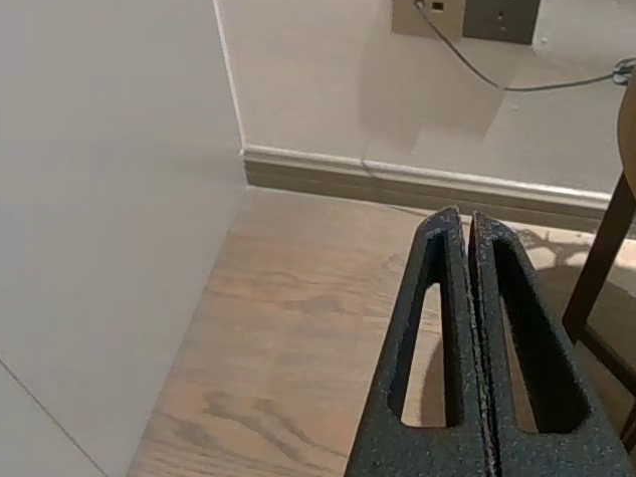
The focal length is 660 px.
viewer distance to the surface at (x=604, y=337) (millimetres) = 837
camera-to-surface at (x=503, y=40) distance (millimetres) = 753
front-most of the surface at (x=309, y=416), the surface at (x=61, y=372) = surface at (x=61, y=372)
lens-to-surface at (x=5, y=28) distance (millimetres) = 503
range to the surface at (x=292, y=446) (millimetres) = 762
